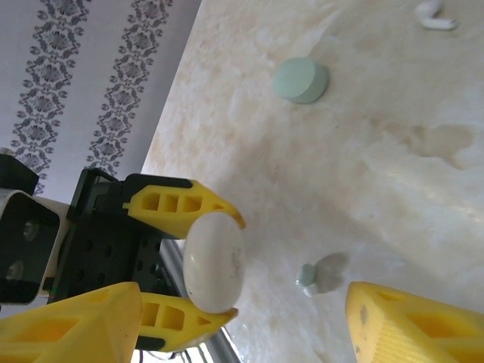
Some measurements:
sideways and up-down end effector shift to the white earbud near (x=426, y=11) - 13.7 cm to the right, then 9.3 cm up
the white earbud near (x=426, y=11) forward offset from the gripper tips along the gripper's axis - 18.4 cm
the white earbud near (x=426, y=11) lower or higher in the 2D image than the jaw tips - higher
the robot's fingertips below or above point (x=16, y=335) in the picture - above
